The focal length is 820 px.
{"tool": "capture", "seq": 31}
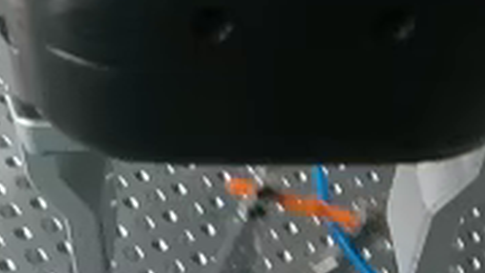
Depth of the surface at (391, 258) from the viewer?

42.0 centimetres.

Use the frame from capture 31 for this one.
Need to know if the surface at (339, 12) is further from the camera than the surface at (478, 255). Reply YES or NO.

NO.

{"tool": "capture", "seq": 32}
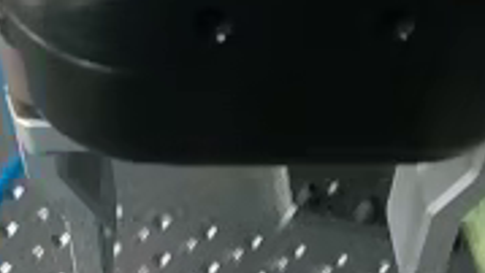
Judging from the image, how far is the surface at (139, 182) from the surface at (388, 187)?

12.4 centimetres.

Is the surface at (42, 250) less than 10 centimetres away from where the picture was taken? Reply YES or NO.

NO.

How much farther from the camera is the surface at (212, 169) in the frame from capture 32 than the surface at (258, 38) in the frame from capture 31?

28.0 centimetres.

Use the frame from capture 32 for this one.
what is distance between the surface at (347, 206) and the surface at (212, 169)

6.4 centimetres.

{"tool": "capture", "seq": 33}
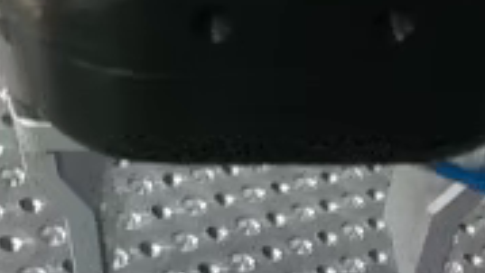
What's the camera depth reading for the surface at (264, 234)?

28.6 centimetres.

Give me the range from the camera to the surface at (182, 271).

25.4 centimetres.

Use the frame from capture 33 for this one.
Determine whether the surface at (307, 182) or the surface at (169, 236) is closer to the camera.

The surface at (169, 236).

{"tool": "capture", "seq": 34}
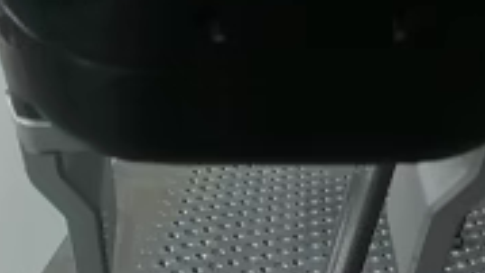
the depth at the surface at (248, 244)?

52.6 centimetres.

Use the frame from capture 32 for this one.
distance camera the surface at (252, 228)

34.8 centimetres.

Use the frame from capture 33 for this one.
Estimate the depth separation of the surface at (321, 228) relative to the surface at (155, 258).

4.6 centimetres.

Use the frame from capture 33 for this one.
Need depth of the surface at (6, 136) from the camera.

27.8 centimetres.

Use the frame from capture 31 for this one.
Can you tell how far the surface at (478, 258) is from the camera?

44.0 centimetres.

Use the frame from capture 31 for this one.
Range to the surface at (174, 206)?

40.2 centimetres.

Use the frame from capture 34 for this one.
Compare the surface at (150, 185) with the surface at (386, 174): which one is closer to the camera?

The surface at (386, 174).

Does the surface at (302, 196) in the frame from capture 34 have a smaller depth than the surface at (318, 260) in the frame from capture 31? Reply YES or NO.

NO.

